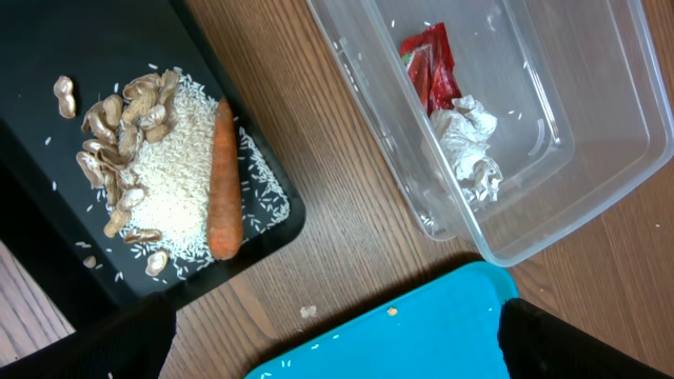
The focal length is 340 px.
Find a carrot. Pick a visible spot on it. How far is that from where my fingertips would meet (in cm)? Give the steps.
Where the fingertips would meet: pixel (335, 311), depth ≈ 9.5 cm
Carrot: pixel (223, 224), depth ≈ 26.3 cm
Forward = object depth - fingertip depth = 26.3 - 9.5 = 16.8 cm
Right of the fingertips ≈ -8.8 cm
Down from the fingertips ≈ -0.8 cm
Straight-line distance = √(forward² + right² + down²) = √(16.8² + (-8.8)² + (-0.8)²) = 19.0 cm
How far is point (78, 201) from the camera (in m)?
0.265
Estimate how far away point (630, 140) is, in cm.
27.7
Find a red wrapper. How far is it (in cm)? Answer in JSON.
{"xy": [424, 48], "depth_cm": 29.0}
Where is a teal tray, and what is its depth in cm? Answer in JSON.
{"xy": [434, 341], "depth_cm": 35.5}
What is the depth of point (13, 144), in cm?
25.2
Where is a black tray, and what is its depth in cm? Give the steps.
Location: (92, 41)
Edges: (6, 206), (226, 75)
Size in the image = √((226 - 6)² + (206 - 75)²) = 256 px
True size ≈ 18.4 cm
Distance = focal length × true size / size in the image = 340 × 18.4 / 256 = 24.4 cm
